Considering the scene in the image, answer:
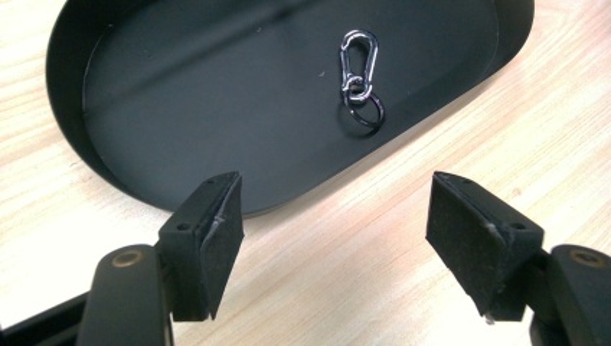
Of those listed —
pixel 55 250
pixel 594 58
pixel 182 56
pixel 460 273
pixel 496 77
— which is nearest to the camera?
pixel 460 273

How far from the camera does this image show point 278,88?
0.187m

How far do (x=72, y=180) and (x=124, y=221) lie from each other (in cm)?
3.3

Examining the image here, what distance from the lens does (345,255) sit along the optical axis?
17.4 cm

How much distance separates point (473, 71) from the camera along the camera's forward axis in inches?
8.53

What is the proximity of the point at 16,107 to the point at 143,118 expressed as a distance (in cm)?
6.1

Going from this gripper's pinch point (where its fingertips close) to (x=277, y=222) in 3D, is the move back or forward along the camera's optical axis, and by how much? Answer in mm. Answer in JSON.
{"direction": "forward", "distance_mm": 58}

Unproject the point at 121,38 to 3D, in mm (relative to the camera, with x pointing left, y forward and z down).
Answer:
(105, 176, -77)

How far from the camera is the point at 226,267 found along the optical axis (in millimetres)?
84

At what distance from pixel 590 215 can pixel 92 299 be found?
28.0cm

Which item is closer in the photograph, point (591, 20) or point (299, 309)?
point (299, 309)

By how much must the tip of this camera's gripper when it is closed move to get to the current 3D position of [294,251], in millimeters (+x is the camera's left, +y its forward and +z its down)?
(16, 56, 35)

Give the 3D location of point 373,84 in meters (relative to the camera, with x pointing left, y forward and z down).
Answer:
(-0.044, 0.200, -0.057)

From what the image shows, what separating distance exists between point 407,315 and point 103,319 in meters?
0.161

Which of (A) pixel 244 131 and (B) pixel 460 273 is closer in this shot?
(B) pixel 460 273

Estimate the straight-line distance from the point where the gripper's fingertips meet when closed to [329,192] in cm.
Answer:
6.7

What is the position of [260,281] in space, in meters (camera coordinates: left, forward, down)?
(0.024, 0.163, 0.056)

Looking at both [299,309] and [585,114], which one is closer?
[299,309]

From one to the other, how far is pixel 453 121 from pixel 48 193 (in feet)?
0.773

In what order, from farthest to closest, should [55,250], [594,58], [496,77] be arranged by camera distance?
1. [594,58]
2. [496,77]
3. [55,250]

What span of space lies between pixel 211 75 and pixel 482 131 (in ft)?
0.585

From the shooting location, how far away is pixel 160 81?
175 mm

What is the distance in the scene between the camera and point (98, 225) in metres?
0.154

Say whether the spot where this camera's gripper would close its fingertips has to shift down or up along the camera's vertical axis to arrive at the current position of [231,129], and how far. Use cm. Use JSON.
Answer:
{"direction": "up", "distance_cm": 3.2}

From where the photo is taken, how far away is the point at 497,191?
0.202 metres

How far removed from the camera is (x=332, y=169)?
0.182m

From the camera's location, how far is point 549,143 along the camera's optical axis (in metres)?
0.220
